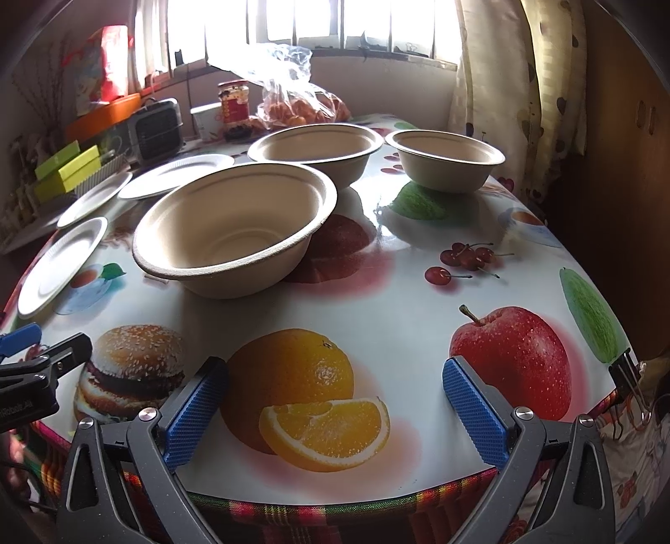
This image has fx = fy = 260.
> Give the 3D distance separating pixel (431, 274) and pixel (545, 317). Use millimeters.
89
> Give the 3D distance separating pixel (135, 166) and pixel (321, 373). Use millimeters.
624
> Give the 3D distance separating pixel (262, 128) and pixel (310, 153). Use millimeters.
306
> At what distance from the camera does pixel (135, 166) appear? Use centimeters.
41.2
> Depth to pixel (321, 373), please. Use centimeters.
11.6
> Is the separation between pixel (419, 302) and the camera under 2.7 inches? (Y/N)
N.
